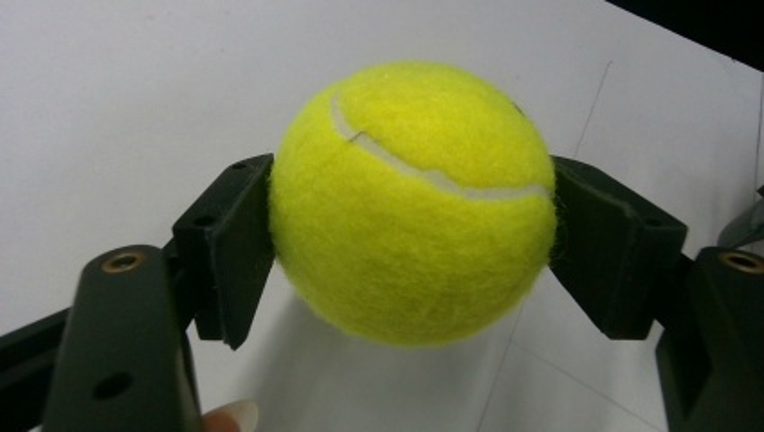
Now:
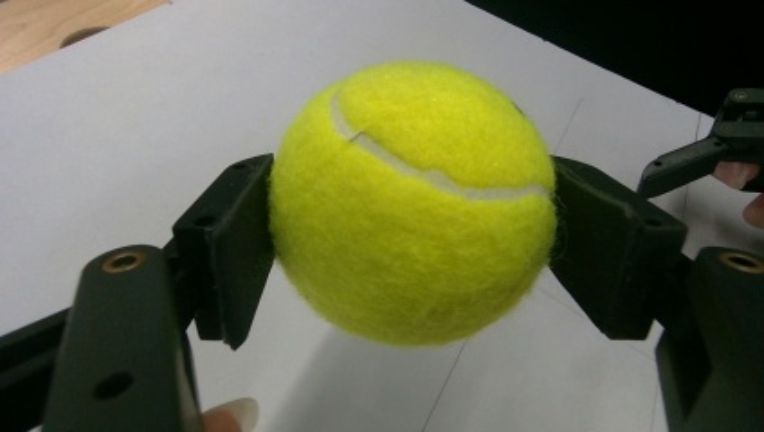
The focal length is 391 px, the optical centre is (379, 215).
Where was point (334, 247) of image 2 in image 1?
moved
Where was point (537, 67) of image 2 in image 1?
[549, 18]
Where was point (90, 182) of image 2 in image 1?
out of view
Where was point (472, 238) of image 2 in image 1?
moved
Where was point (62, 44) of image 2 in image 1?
out of view
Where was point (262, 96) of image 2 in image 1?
[152, 84]
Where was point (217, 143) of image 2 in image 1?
[73, 169]
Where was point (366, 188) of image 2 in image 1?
moved
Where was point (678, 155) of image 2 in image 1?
moved
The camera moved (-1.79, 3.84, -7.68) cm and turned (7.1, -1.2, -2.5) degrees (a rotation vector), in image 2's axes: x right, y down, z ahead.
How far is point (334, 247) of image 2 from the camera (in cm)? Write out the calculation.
Same point in image 1: it moved, so can't triangulate
Depth ≈ 8.1 cm
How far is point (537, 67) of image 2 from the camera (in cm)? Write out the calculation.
Same point in image 1: (549, 18)
Lens distortion: small
With the camera's turn undone = (549, 18) rotated by (-7.1, 1.2, 2.5) degrees = (557, 81)
Parallax in x = 557 - 537 = 20 px
Pixels from centre = 557 - 379 = 178 px
Depth = (focal length * move right - pixels from centre * move ahead) / parallax = (391 * (-1.79) - 178 * (-7.68)) / 20 = (-699.89 - (-1367.04)) / 20 = 667.15 / 20 = 33.4 cm
